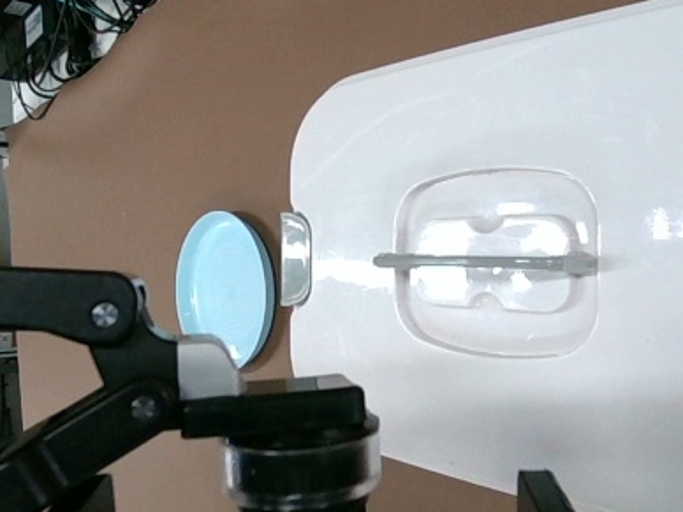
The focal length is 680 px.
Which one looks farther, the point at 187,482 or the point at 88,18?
the point at 88,18

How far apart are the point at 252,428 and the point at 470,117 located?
0.24m

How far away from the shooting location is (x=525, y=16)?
0.51 meters

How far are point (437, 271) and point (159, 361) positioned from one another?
0.24 meters

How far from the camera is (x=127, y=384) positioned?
6.28 inches

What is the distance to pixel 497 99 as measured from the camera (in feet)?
1.14

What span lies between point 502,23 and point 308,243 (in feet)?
0.77

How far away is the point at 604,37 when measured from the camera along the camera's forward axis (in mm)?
304

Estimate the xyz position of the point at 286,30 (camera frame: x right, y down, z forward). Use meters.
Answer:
(-0.058, -0.235, 0.704)

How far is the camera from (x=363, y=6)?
0.63 meters

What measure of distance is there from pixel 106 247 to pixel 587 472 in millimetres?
835

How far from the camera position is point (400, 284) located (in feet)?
1.31

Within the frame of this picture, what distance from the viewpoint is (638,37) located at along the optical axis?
0.960 feet

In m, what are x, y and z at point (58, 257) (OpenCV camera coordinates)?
(-0.462, 0.002, 1.127)

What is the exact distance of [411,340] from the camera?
391mm

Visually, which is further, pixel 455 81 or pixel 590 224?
pixel 455 81

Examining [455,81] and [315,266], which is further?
[315,266]

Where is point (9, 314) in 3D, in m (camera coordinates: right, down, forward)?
(-0.077, 0.013, 0.161)

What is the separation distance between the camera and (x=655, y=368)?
290 mm

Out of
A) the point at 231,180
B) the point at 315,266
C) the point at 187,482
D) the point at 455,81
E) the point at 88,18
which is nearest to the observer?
the point at 455,81

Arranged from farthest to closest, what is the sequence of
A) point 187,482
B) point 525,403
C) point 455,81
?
1. point 187,482
2. point 455,81
3. point 525,403

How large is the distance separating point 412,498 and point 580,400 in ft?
1.00

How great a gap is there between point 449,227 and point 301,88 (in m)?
0.36
